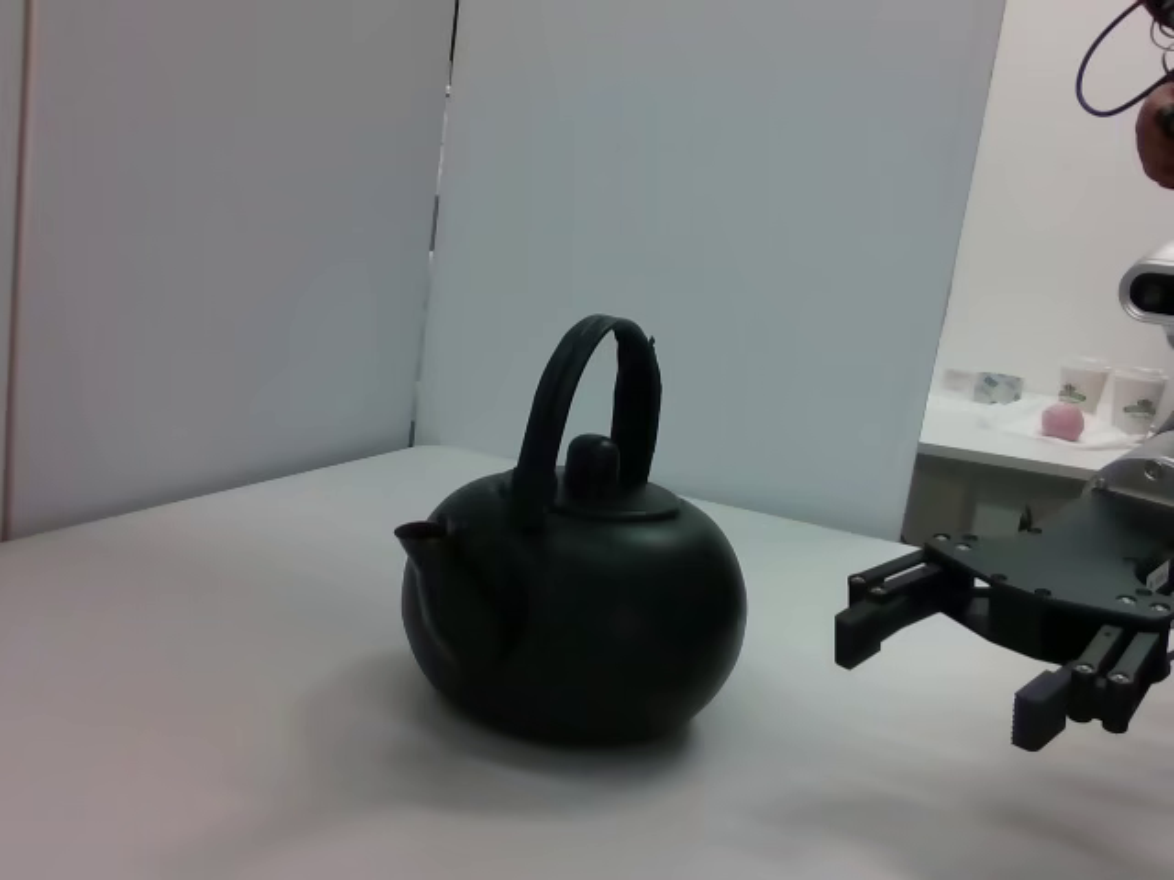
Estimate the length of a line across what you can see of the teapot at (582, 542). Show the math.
True size ≈ 11.5 cm
Edge pixels: (403, 612), (687, 502)
Size in pixels = √((687 − 403)² + (612 − 502)²) = 305 px
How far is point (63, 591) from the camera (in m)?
0.50
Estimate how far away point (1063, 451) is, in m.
1.77
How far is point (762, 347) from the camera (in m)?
0.82
